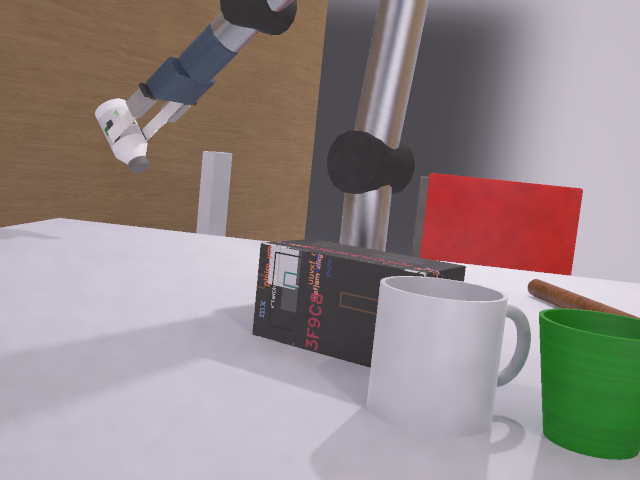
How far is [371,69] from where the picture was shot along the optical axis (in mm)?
832

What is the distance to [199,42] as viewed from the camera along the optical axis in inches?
40.76

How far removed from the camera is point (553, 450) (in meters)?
0.466

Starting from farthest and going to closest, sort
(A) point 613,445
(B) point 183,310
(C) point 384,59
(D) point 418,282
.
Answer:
(C) point 384,59 > (B) point 183,310 > (D) point 418,282 > (A) point 613,445

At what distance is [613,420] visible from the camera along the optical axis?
453 millimetres

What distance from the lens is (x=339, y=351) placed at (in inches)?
24.59

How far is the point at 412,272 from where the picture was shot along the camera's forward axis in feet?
1.914

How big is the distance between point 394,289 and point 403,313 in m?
0.017

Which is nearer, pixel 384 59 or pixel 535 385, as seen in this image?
pixel 535 385

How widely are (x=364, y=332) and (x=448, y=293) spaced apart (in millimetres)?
96

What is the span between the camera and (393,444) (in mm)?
449

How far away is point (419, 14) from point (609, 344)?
1.622ft

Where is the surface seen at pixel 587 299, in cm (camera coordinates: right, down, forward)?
(33.5, 7.5, 91.8)

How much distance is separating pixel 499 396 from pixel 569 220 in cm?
161.3

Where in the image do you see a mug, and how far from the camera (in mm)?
(441,354), 464 mm

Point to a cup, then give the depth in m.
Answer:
(591, 382), 0.451 m

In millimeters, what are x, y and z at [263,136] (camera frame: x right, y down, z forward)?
(-417, -763, 5404)

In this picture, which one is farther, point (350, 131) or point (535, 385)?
point (350, 131)

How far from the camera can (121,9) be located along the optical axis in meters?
4.076
